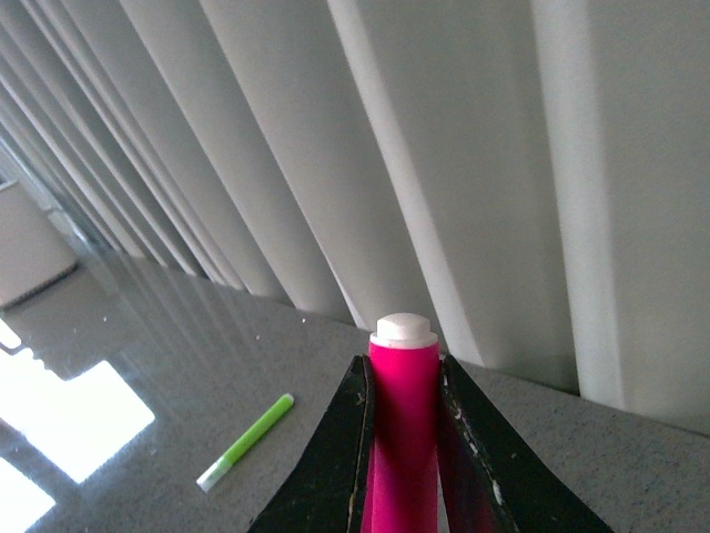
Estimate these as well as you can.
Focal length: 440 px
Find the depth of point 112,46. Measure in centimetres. Roughly 53.2 cm
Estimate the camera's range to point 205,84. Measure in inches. Roughly 18.5 in
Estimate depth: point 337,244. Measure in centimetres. Roughly 50.2 cm
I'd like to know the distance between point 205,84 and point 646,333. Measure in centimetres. Roughly 46.9 cm
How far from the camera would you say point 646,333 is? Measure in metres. Roughly 0.316 m
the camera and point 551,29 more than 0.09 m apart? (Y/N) Y
